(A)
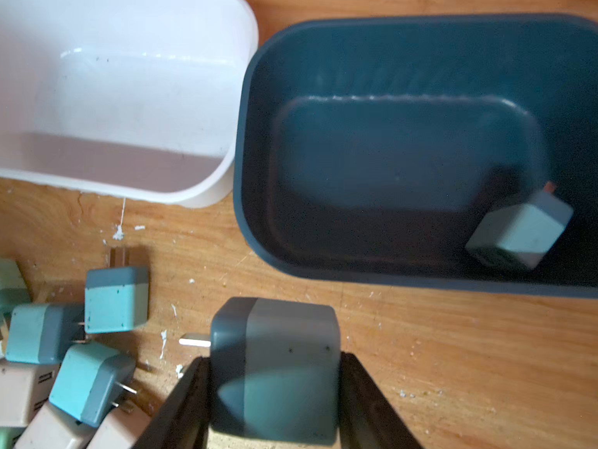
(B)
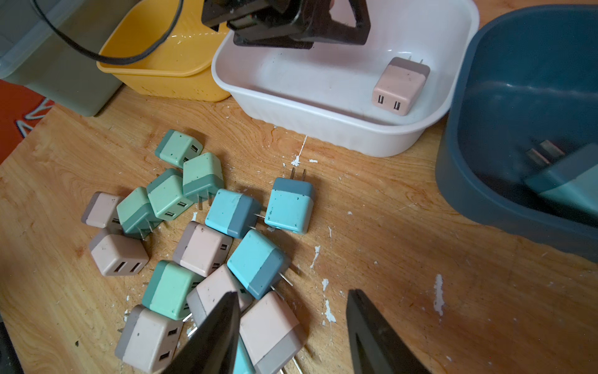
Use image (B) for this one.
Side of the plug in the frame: right.
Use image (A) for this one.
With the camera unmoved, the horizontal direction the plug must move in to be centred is right.
